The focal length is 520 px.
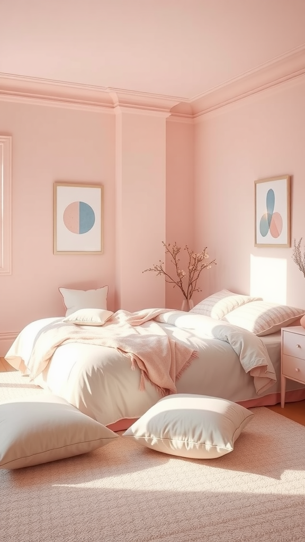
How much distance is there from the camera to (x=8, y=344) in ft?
17.8

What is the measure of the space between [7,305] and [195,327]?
220cm

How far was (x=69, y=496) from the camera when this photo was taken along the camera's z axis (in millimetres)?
2484

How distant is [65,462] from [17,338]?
7.23 feet

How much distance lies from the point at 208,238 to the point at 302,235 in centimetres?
166

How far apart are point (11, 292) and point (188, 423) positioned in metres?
3.10

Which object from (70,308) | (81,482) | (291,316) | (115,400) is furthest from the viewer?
(70,308)

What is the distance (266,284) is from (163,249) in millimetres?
1400

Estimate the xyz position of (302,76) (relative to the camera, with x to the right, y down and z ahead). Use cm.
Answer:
(128, -166, 442)

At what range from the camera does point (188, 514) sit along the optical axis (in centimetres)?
231

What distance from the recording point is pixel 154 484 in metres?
2.61

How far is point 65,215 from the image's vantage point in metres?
5.61

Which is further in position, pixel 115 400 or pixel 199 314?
pixel 199 314

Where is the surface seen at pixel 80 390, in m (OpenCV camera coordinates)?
(-0.45, 0.75, 3.25)

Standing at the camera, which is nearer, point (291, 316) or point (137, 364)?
point (137, 364)

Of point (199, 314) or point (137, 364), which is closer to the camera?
point (137, 364)

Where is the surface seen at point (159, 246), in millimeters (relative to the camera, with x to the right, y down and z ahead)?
(81, -274, 5906)

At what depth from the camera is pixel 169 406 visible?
304cm

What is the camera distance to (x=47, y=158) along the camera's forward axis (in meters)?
5.51

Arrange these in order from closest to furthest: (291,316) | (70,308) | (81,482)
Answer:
(81,482)
(291,316)
(70,308)

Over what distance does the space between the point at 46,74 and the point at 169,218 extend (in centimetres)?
215

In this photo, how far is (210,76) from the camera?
4.86 m

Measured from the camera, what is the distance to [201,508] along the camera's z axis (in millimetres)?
2373
